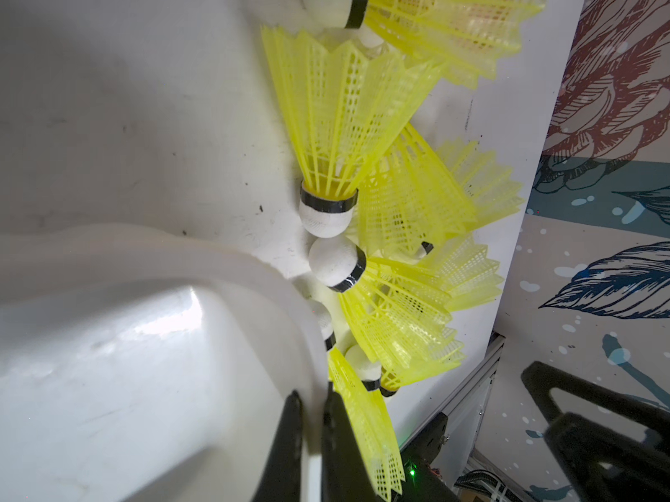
Q1. What's the range from the camera to the spot at pixel (258, 57)?
A1. 10.3cm

Q2. What's the range from the camera to the spot at pixel (162, 478)?
A2. 12.2cm

Q3. What's the range from the camera to the spot at pixel (353, 183)?
A3. 11.6cm

Q4. What's the range from the camera to the spot at pixel (630, 334)?
A4. 43.3cm

